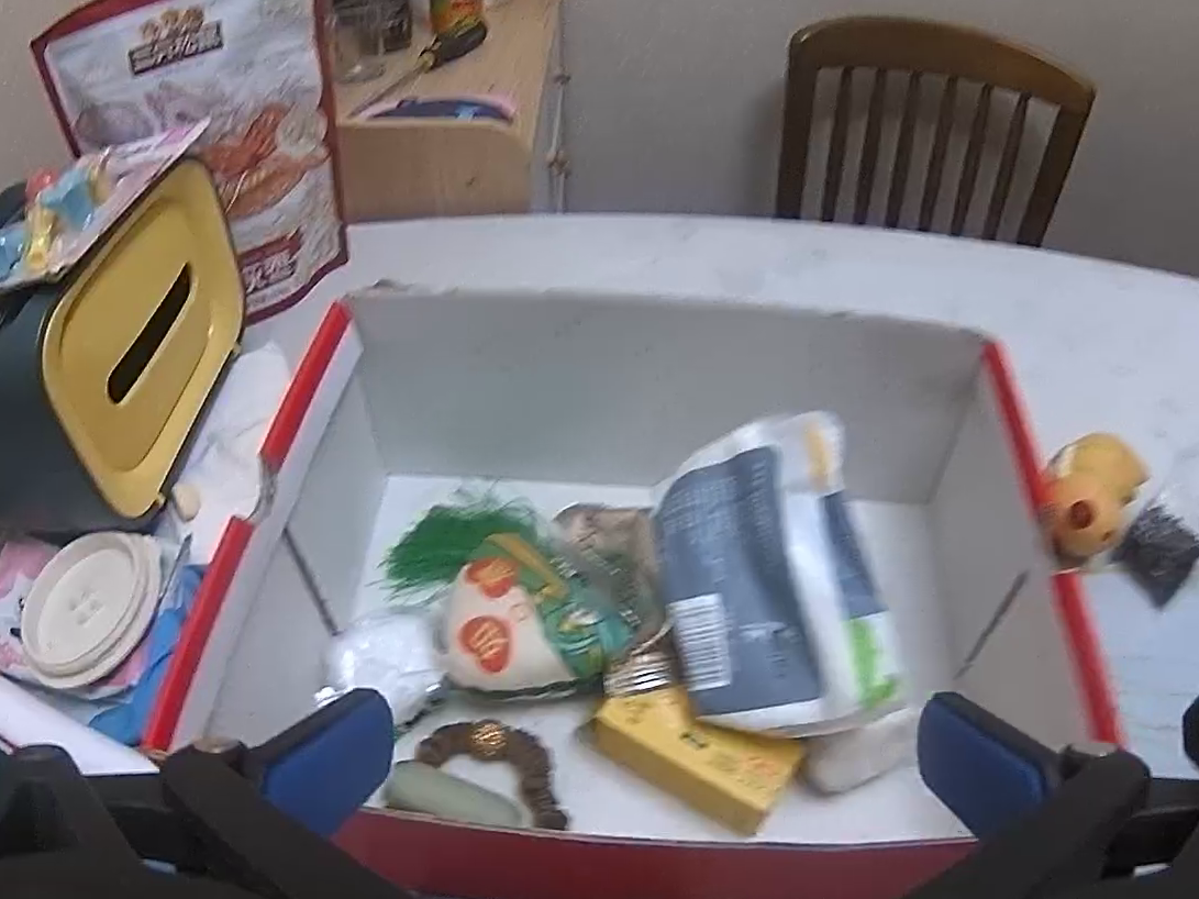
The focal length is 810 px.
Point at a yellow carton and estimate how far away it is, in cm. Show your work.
Location: (701, 754)
Opposite edges: (596, 711), (781, 795)
Apparent size = sqrt((781 - 596)**2 + (795 - 711)**2) = 203 px
Actual size ~ 6.9 cm
Depth = focal length * actual size / apparent size = 810 * 6.9 / 203 = 27.5 cm
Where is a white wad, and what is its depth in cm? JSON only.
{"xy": [372, 655], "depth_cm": 28.2}
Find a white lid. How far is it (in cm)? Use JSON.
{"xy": [91, 606], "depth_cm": 27.9}
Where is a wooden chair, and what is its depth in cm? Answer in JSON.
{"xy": [932, 133], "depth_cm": 95.5}
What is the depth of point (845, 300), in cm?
48.0
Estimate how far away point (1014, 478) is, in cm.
27.4
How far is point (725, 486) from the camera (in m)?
0.280
